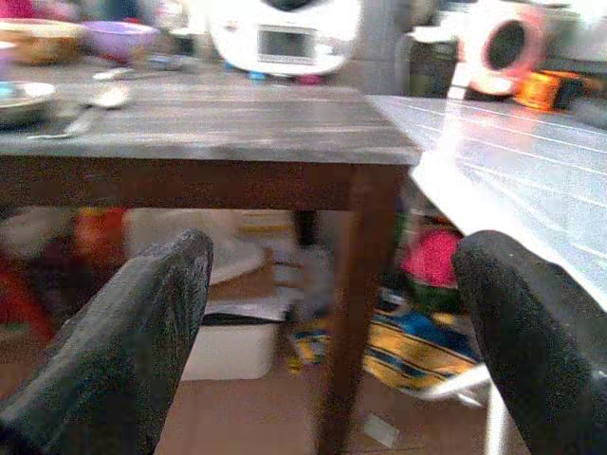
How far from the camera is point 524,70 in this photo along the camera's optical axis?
0.728m

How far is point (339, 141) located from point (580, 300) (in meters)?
0.395

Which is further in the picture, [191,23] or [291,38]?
[191,23]

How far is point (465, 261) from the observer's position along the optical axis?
9.7cm

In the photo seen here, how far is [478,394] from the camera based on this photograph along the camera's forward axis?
75.1 cm

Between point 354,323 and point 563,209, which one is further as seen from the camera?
point 354,323

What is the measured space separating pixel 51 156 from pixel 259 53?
473mm

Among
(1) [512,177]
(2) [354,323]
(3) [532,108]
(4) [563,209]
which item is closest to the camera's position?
(4) [563,209]

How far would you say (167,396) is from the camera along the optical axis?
7.5 centimetres

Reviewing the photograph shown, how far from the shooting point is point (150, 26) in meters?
0.929

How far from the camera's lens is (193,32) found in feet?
2.872

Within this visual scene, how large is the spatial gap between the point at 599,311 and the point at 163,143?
40.7 centimetres

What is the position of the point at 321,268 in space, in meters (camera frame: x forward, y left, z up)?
(1.011, -0.048, -0.120)

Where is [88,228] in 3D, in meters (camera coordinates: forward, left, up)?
(0.996, 0.557, -0.015)

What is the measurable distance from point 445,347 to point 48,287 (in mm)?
1018

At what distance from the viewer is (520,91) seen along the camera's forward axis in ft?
2.482

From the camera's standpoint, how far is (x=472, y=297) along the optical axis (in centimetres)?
9.3

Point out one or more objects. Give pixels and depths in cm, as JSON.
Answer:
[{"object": "table leg", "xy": [351, 303], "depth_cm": 57.7}]
